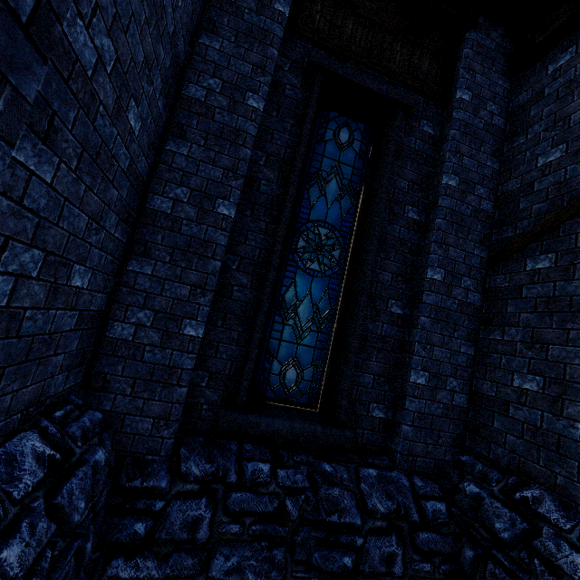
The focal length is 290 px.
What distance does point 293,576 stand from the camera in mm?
2986

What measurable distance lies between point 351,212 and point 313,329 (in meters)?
1.94

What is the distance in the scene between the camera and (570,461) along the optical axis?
2.99 metres

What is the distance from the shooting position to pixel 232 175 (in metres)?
3.58

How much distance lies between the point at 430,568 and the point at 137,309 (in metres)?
4.30

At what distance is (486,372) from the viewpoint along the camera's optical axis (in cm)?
412

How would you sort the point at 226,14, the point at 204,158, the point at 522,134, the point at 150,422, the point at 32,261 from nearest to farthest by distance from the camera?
the point at 32,261, the point at 150,422, the point at 204,158, the point at 226,14, the point at 522,134

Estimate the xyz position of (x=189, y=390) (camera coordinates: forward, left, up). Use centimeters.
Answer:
(352, 122, -122)

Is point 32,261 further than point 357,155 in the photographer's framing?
No

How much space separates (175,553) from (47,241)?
3.02 meters

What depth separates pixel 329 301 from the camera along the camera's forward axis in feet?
14.4

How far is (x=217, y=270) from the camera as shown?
11.4ft

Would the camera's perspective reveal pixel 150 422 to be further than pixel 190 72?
No

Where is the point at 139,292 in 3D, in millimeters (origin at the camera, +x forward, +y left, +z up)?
(3217, 1674, -25)

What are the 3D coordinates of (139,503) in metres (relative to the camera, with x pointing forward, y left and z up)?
(2.86, 1.49, -2.10)

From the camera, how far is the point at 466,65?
15.3 ft

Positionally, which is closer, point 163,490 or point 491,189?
point 163,490

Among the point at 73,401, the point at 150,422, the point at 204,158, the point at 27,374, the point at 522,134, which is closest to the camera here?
the point at 27,374

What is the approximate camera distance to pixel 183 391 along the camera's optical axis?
3254 mm

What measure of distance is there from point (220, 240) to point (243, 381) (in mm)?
1746

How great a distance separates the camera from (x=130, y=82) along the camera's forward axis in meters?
2.47

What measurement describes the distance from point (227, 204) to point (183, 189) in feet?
1.74

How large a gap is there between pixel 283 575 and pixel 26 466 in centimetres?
264
